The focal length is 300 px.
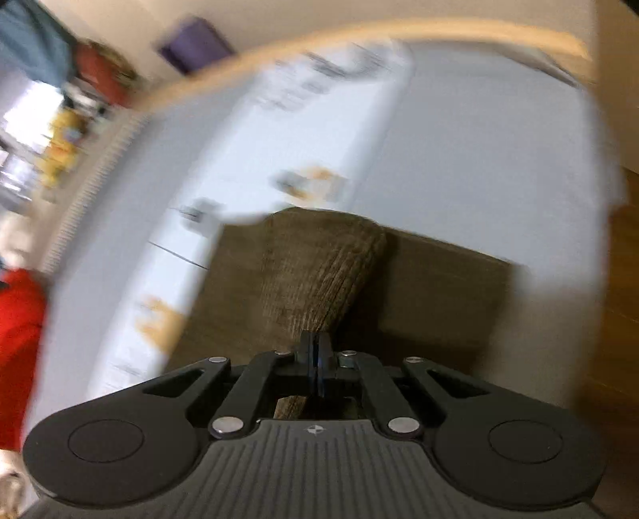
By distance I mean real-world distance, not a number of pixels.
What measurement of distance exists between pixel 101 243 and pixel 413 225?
802 mm

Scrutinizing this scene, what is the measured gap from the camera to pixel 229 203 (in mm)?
406

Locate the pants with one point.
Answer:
(439,288)

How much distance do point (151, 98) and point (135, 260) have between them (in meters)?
1.091

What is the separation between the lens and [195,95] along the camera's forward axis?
31.09 inches

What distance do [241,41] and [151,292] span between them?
1.129 metres

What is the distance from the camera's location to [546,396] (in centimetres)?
13.0

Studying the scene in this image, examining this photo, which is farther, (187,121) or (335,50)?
(187,121)

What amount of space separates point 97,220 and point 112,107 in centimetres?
73.5

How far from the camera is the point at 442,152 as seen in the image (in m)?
0.251

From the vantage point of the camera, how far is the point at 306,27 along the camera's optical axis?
80.3 cm

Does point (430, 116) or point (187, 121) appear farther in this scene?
point (187, 121)

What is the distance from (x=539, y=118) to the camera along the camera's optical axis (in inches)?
8.15

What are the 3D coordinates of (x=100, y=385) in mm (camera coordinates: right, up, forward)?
(-385, -206, 403)

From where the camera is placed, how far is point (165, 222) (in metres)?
0.492

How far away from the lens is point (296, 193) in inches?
13.37

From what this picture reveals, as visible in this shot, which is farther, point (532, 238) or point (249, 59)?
point (249, 59)

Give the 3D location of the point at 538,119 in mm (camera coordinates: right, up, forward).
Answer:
(221, 149, 207)

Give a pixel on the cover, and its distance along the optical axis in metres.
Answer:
(459, 151), 0.242 metres
